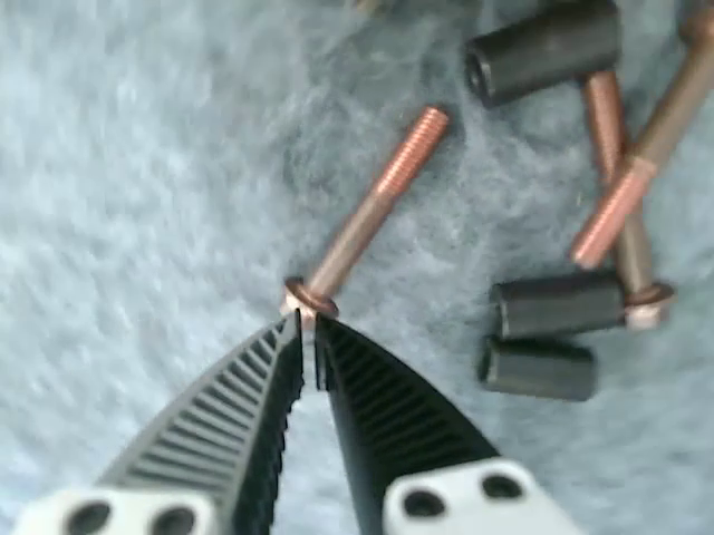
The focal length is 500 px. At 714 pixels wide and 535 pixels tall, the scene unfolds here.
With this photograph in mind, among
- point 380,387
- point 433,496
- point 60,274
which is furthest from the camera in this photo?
point 60,274

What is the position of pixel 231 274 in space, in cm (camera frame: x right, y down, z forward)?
(-4.0, 0.1, 15.9)

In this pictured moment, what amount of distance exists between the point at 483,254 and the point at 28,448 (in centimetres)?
17.7

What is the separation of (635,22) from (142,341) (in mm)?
173

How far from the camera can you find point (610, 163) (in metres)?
0.14

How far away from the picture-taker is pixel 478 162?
13.9cm

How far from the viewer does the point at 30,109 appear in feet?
0.47

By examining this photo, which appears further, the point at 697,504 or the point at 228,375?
the point at 697,504

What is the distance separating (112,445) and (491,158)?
0.17m

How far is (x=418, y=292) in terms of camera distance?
15.4 centimetres

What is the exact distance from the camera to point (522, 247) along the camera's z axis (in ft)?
0.48

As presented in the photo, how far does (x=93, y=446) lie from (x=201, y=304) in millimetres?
73

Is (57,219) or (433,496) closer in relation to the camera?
(433,496)

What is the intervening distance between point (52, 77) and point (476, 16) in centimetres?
11.6

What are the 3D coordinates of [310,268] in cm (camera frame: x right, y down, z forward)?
(-1.4, -0.1, 15.7)

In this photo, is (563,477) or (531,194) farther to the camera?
(563,477)

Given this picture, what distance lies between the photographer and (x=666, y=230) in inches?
5.68

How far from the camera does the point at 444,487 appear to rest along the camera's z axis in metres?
0.07

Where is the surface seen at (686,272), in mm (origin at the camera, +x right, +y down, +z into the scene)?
(97, 0, 149)

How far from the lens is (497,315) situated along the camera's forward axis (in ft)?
0.51

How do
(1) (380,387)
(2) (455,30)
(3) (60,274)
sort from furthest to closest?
1. (3) (60,274)
2. (2) (455,30)
3. (1) (380,387)

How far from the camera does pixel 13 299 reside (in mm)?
164

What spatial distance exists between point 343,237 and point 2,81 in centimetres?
10.4
